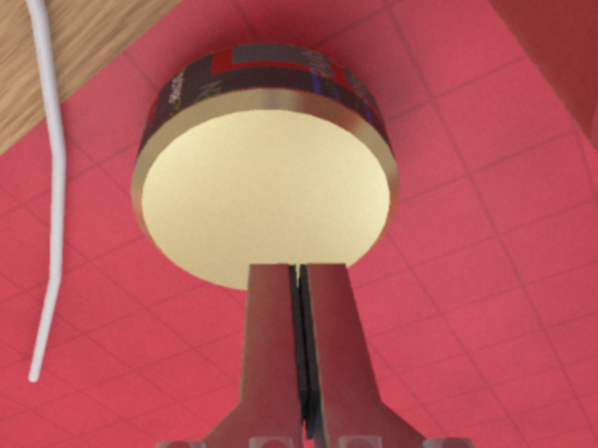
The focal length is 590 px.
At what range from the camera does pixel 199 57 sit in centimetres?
18.3

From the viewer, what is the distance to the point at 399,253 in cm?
25.4

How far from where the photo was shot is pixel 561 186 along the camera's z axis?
23.2 centimetres

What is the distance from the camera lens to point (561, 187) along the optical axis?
0.761 feet

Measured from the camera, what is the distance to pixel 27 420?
33.8 centimetres

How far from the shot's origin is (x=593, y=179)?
0.23m

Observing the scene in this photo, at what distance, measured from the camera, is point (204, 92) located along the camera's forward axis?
16.1 centimetres

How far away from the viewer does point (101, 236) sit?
0.24 metres

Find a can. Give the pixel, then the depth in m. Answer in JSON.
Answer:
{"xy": [264, 163], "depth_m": 0.170}

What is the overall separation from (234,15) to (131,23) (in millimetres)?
31

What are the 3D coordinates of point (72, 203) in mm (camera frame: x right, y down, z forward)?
(-88, -8, 223)

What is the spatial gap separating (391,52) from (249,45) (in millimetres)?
46

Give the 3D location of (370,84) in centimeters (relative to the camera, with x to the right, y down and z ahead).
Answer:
(2.3, -4.6, 19.4)

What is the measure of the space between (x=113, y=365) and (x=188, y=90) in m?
0.19
